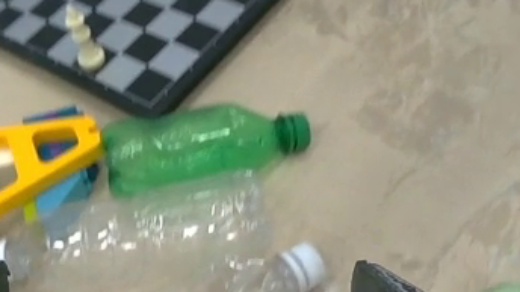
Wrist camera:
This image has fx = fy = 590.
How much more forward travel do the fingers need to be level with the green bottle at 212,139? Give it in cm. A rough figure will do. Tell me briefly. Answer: 23 centimetres from the fingertips.
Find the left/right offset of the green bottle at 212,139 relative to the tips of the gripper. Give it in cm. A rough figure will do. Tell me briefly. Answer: Close to 1 centimetre right.
